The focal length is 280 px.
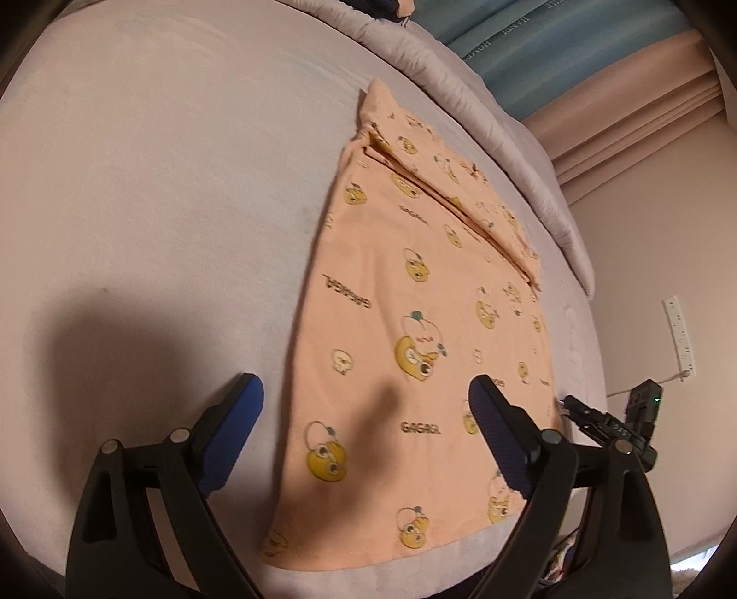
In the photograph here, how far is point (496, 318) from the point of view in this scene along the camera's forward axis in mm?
246

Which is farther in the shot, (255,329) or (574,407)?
(574,407)

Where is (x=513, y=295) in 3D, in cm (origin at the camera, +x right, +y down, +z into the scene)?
(16.5, -0.7, 29.5)

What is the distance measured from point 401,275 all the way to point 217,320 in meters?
0.114

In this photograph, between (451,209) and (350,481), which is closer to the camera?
(350,481)

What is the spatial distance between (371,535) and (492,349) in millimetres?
174

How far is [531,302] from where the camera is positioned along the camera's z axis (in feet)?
1.096

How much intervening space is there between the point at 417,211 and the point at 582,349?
57.6 cm

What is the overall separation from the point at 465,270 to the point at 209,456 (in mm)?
229

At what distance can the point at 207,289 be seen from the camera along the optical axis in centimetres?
10.4

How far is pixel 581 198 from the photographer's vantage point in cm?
131.2

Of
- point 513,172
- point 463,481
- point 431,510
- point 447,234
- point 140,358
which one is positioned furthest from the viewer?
point 513,172

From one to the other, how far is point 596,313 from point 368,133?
1447 millimetres

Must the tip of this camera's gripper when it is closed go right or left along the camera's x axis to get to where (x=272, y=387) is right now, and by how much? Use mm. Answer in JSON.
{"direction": "left", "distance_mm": 39}

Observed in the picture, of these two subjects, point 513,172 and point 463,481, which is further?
point 513,172

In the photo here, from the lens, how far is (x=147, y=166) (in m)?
0.097

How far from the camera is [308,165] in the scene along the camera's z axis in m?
0.170

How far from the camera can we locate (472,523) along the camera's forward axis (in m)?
0.132

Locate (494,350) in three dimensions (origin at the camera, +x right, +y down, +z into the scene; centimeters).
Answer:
(10.6, 4.2, 22.2)

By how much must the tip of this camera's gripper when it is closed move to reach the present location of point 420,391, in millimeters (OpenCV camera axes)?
(29, 16, 20)

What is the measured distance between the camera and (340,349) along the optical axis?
0.129 metres

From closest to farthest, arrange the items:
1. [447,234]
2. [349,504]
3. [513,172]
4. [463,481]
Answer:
[349,504], [463,481], [447,234], [513,172]

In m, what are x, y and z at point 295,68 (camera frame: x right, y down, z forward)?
(-0.075, -0.237, 0.209)

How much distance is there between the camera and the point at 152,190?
0.318 feet

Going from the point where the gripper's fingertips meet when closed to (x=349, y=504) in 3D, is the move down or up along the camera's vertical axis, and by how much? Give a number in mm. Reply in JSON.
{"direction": "down", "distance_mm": 52}

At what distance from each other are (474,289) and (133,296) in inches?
9.45

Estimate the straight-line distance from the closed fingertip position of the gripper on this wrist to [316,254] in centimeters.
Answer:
6.5
